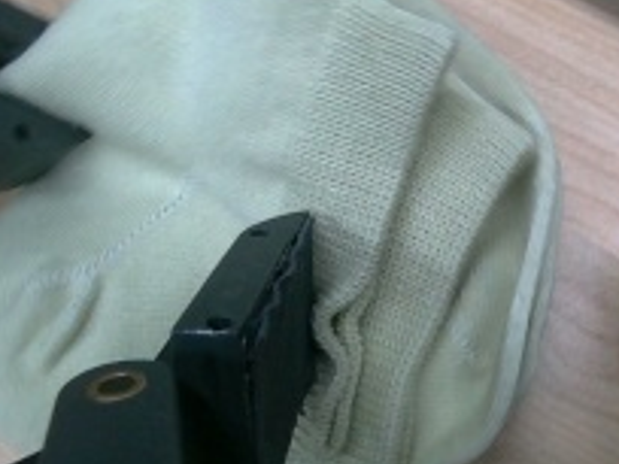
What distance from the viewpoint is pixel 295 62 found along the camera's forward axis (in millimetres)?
93

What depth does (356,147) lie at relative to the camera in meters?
0.09

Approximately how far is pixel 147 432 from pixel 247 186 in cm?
4.5

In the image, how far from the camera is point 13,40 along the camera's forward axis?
117mm

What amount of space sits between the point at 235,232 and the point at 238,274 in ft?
0.07

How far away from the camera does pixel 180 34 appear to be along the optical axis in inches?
4.03

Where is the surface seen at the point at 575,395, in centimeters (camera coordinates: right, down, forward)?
(4.4, 2.8, 10.5)

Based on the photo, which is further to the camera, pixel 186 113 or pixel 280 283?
pixel 186 113

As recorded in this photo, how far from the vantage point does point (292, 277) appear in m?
0.08

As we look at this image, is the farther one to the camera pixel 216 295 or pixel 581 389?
pixel 581 389

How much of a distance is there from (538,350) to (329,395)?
3.8 centimetres

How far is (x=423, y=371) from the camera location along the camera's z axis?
0.301ft

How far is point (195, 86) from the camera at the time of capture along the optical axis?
0.332ft

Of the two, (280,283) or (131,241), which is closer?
(280,283)

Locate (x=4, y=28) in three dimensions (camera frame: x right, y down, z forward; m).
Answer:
(-0.050, -0.034, 0.120)

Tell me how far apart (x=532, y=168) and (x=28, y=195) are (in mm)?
80

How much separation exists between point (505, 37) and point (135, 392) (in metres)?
0.10

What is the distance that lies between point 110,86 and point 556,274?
78 mm

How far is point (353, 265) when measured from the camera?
0.09m

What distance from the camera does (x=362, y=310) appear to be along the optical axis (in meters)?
0.09

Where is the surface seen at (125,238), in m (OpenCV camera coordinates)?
(-0.027, 0.001, 0.105)
